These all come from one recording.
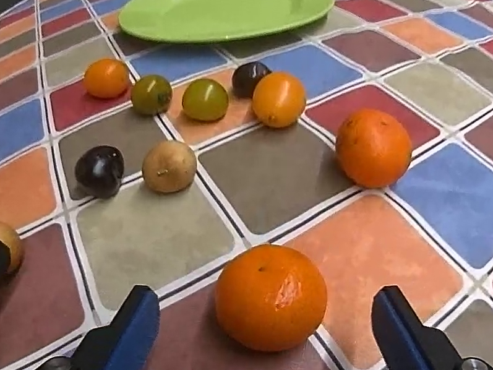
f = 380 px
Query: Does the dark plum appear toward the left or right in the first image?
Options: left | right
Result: left
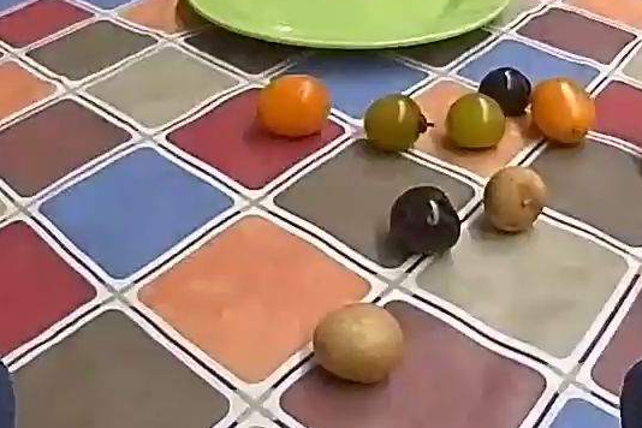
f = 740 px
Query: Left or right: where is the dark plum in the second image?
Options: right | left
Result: right
